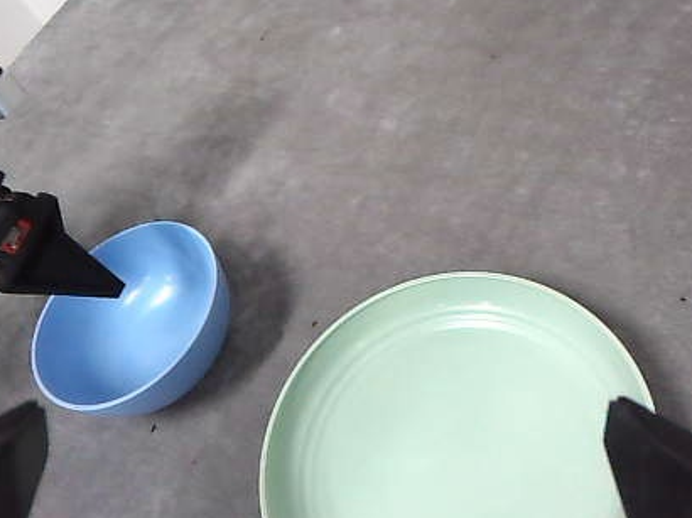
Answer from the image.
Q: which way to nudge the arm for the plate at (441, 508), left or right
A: For the plate at (441, 508), it's right.
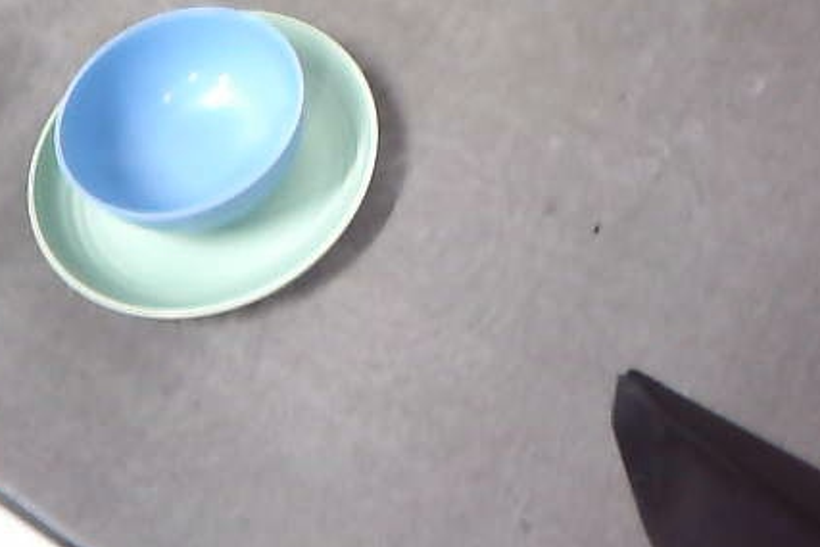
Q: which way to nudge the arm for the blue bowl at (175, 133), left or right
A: For the blue bowl, it's left.
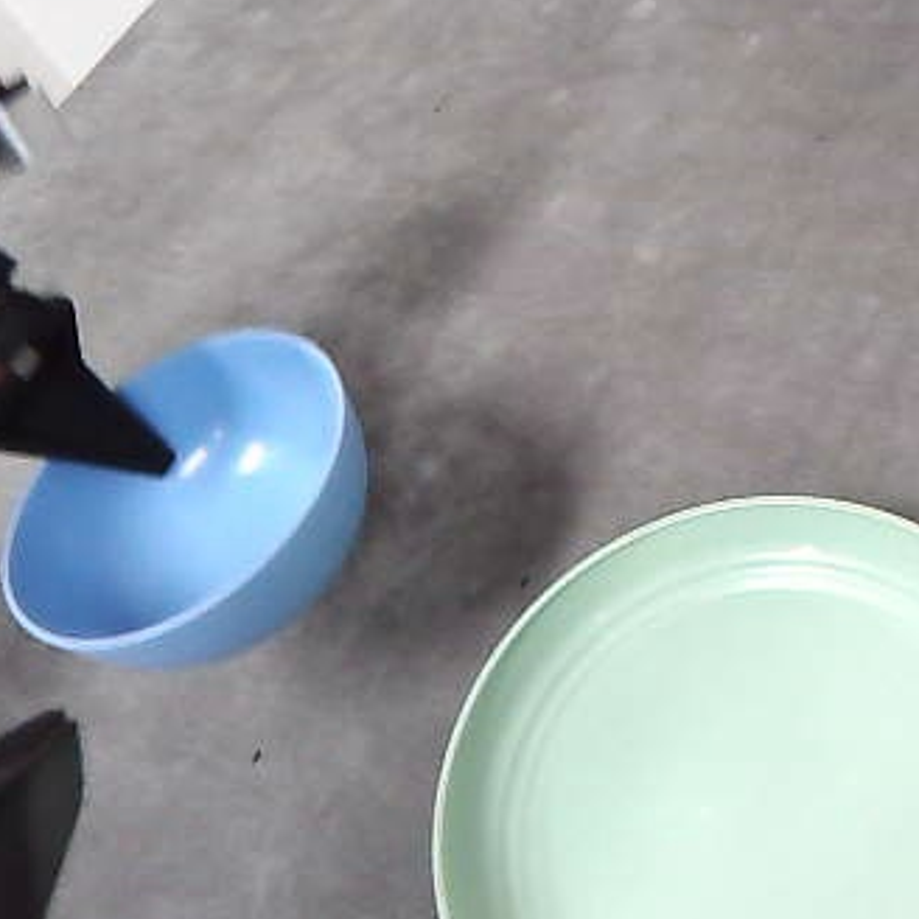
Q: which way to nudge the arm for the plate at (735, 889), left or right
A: For the plate, it's right.
